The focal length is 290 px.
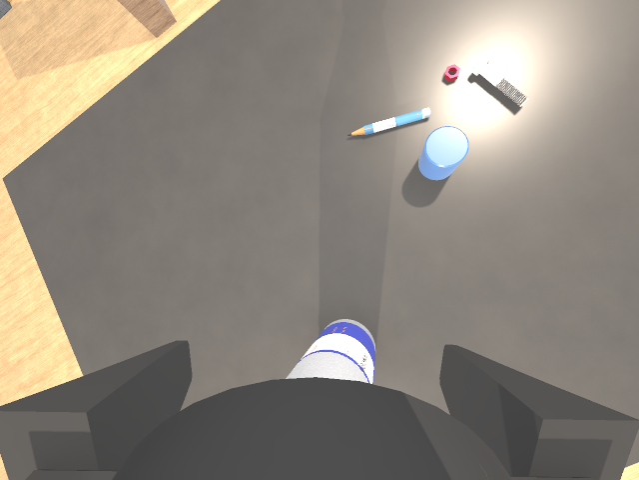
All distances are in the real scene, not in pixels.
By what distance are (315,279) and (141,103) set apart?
1.054ft

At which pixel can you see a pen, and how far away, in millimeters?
[392, 122], 305 millimeters

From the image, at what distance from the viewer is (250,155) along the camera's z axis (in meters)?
0.35

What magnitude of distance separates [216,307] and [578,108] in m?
0.42

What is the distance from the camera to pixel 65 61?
4.844 ft

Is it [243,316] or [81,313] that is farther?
[81,313]

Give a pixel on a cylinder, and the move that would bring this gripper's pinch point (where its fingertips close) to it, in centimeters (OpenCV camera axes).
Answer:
(442, 152), offset (10.8, -11.9, 15.1)

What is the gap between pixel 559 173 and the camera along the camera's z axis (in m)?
0.28

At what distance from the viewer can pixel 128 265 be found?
375mm

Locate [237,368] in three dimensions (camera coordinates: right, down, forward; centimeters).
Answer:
(-9.4, 14.7, 33.7)

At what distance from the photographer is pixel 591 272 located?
269mm

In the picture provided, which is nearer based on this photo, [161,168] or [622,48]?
[622,48]

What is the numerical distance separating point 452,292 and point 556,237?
0.11 metres

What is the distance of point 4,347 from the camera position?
4.830 feet

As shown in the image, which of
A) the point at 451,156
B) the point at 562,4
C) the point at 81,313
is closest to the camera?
the point at 451,156

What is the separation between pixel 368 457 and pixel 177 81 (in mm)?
447

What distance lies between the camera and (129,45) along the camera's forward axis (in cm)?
139.8

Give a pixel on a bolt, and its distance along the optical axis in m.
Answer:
[498, 81], 0.282 m

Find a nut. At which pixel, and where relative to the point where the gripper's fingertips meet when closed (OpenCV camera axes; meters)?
[454,70], offset (0.139, -0.215, 0.196)

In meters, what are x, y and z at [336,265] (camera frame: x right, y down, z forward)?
(0.019, 0.028, 0.319)

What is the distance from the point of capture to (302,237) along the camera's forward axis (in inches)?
12.93
